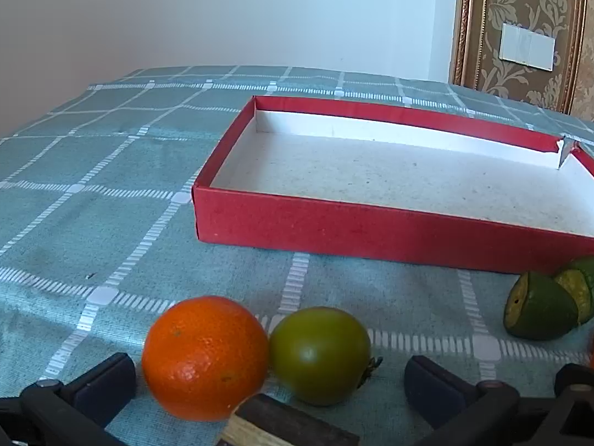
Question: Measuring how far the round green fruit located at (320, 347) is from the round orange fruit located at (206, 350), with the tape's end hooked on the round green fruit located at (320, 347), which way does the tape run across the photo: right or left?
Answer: Left

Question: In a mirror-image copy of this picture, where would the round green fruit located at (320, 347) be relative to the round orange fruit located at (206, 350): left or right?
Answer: Left

